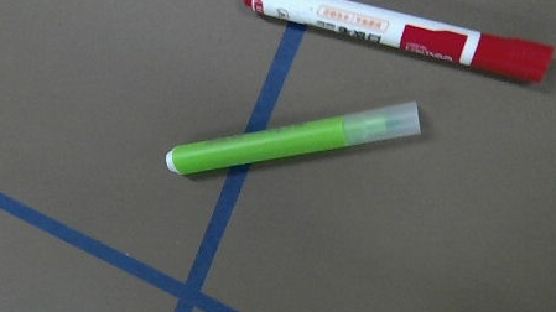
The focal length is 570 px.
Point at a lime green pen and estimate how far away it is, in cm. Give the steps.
Position in the image: (394, 120)
Edge pixels: (166, 164), (417, 117)
Apparent size = sqrt((417 - 166)^2 + (164 - 117)^2) = 255 px
True size: about 13.1 cm
Distance from the camera = focal length * true size / apparent size = 570 * 13.1 / 255 = 29.3 cm
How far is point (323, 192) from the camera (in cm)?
29.8
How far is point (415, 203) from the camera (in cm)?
28.5
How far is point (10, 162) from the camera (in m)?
0.354
